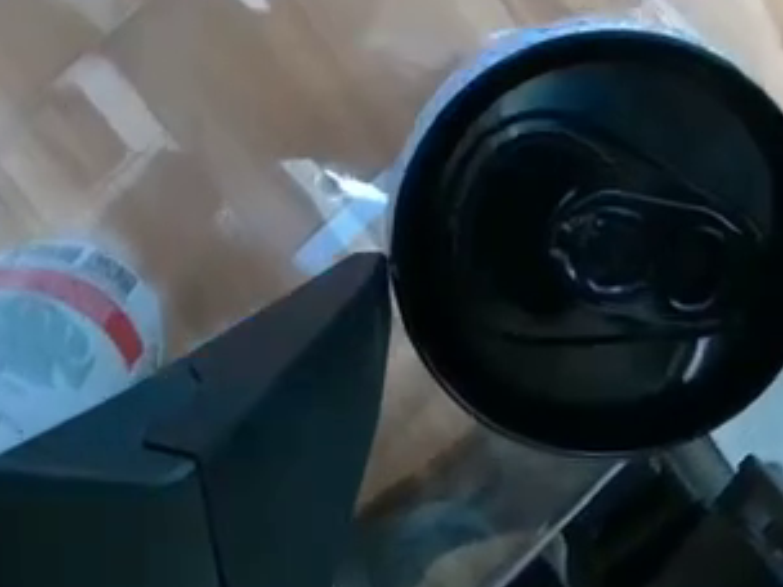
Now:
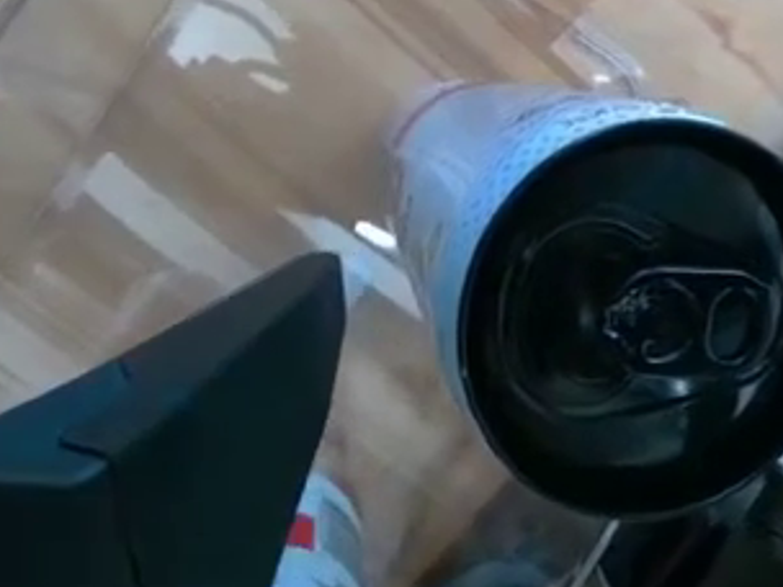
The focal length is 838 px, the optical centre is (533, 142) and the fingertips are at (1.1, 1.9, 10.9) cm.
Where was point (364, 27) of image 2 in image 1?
out of view
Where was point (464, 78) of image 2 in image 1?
[536, 22]
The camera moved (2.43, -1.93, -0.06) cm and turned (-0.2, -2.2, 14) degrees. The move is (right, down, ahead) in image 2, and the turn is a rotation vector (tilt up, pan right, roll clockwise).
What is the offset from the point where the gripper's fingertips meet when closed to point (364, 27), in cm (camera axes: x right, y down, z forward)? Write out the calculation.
Same point in image 1: out of view, so can't triangulate
Depth ≈ 25.5 cm
Right of the camera = (x - centre x) * depth / focal length = (364 - 533) * 25.5 / 838 = -5.1 cm
Down from the camera = (y - centre y) * depth / focal length = (27 - 142) * 25.5 / 838 = -3.5 cm
From the fingertips = (right, down, depth) - fingertips = (-5.1, -3.5, 25.5) - (1.1, 1.9, 10.9) = (-6.2, -5.4, 14.6) cm
If I closed now, would that point be between the fingertips? no
